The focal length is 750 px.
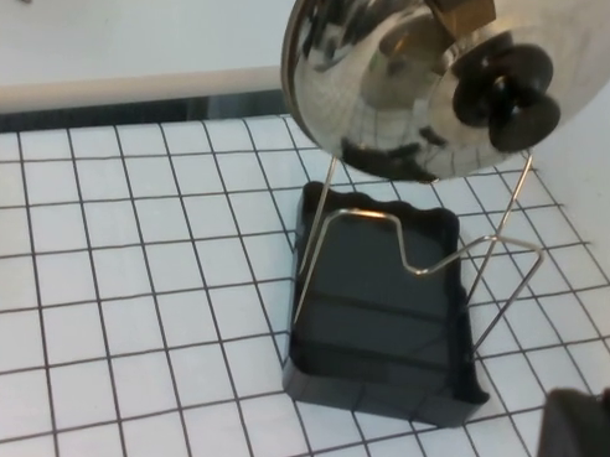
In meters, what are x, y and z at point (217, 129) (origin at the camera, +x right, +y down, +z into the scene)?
(-0.082, -0.093, 0.705)

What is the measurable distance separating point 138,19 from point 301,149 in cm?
24.7

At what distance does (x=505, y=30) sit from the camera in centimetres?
37.3

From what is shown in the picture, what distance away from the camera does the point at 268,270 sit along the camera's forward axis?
24.05 inches

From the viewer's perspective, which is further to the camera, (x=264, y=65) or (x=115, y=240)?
(x=264, y=65)

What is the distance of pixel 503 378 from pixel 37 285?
36.3cm

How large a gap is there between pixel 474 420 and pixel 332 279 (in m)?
0.16

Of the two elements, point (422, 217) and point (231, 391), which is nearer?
point (231, 391)

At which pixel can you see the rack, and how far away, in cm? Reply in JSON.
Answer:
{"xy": [375, 315], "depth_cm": 61.2}

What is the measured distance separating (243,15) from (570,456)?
81.4 centimetres

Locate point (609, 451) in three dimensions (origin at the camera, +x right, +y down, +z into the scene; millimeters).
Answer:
(38, 28, 94)

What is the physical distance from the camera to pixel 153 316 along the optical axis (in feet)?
1.82

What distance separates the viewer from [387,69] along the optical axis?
0.39 metres

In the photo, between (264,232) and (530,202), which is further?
(530,202)

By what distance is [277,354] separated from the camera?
56.1cm

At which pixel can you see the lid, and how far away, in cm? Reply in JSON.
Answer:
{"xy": [399, 67], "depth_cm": 39.1}

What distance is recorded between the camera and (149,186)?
0.64m

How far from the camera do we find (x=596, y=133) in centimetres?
70.2

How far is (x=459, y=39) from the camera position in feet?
1.22
